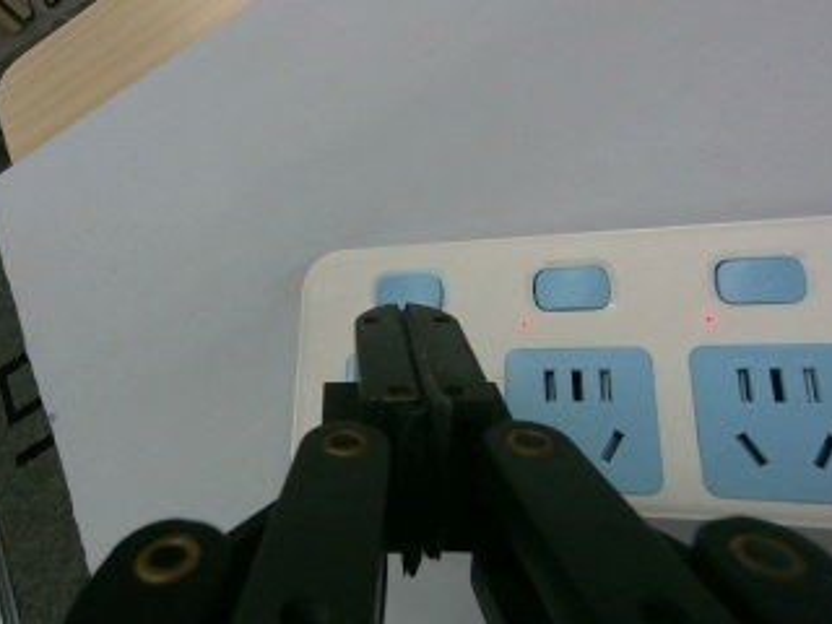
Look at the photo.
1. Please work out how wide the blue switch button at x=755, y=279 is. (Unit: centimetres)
1.1 centimetres.
